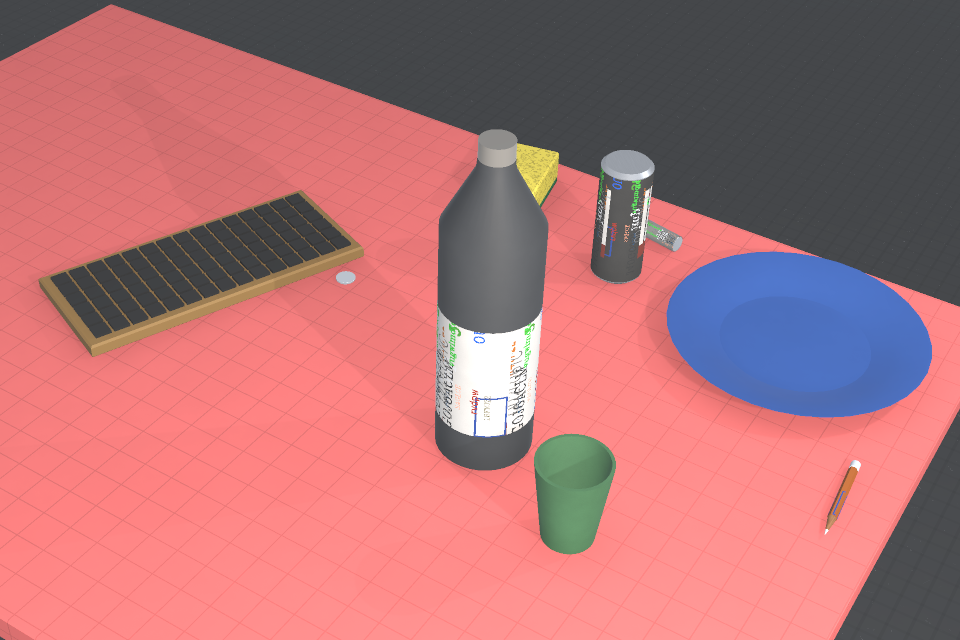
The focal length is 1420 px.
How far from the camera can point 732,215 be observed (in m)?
2.973

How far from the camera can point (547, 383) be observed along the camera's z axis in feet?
4.387

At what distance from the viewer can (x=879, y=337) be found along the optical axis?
54.97 inches

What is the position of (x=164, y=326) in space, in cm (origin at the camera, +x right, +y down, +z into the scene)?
(-30.6, 0.6, 137.4)

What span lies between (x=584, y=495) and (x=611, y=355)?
28.1 cm

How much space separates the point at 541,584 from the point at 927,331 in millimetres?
499

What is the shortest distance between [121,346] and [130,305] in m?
0.046

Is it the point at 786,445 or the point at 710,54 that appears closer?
the point at 786,445

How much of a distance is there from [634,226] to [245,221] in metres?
0.412

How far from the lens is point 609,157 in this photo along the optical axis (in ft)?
4.600

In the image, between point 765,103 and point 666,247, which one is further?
point 765,103

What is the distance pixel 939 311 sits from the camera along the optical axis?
4.740 ft

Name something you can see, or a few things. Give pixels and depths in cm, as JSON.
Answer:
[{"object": "bottle", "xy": [489, 311], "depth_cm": 113.3}, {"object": "cup", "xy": [568, 507], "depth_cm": 112.6}]

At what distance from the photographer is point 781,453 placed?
4.177ft

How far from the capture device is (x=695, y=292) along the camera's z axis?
142.9 cm

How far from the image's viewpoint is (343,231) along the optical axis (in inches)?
58.88

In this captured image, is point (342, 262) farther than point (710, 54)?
No

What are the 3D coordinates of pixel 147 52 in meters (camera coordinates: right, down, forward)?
(-0.426, -0.343, 1.815)
